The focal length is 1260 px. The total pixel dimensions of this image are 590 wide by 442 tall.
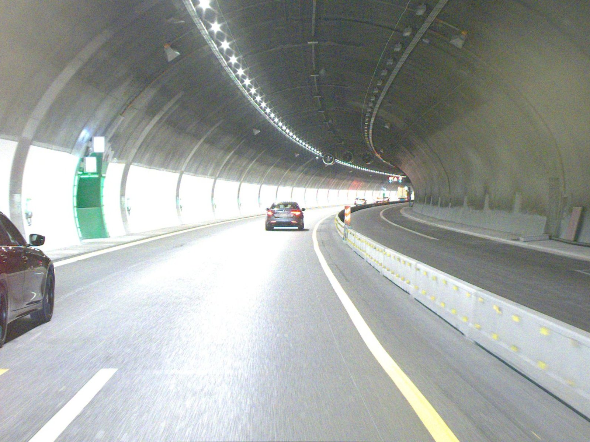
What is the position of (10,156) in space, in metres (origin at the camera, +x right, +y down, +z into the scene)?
(-7.14, -1.62, 31.57)

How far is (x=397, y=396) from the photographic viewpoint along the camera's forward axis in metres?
9.74

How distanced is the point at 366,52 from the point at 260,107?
68.5ft

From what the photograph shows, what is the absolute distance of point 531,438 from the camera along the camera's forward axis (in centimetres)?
818

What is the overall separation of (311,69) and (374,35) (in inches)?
541

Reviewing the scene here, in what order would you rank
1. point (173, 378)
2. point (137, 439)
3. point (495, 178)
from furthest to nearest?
point (495, 178)
point (173, 378)
point (137, 439)

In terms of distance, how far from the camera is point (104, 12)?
30.8 metres

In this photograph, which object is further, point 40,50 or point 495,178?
point 495,178

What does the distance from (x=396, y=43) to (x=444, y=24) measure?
847 centimetres

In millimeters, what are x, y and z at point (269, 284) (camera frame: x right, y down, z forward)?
(-456, 1122, 22531)

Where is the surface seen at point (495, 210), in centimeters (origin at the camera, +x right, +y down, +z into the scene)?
(1017, -52, 6418)

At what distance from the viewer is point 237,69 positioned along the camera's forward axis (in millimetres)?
55146

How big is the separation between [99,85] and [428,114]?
3895 centimetres

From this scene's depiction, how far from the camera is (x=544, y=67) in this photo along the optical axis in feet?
129

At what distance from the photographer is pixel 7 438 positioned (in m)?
7.92

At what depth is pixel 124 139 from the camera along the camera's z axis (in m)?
48.0

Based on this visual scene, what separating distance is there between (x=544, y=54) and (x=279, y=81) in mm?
30730

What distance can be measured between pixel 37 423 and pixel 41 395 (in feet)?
4.22

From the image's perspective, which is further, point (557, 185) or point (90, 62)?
point (557, 185)

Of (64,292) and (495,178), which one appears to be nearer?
(64,292)

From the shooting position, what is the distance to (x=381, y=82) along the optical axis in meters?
68.9

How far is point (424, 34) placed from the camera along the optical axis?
152 feet

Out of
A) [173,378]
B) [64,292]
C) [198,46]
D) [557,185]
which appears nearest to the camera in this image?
[173,378]
